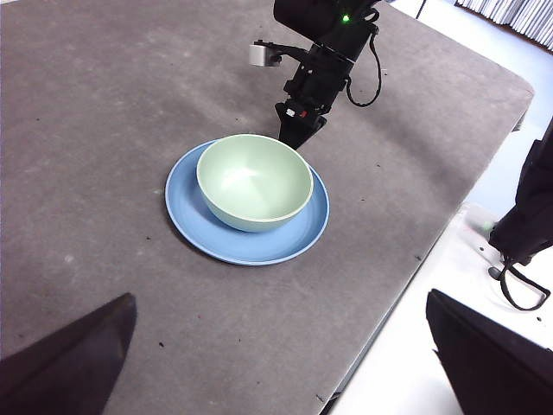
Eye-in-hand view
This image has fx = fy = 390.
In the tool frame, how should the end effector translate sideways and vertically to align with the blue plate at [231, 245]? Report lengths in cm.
6.1 centimeters left, 12.9 centimeters down
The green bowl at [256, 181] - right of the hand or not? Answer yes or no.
No
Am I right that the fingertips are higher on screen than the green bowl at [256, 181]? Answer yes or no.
No
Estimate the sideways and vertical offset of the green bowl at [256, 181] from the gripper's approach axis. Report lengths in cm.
3.7 centimeters left, 7.9 centimeters down
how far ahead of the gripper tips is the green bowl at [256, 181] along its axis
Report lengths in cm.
Roughly 39.4 centimeters
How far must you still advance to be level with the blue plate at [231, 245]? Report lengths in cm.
Roughly 30.4 centimeters
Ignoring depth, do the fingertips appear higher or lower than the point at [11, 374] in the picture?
Higher
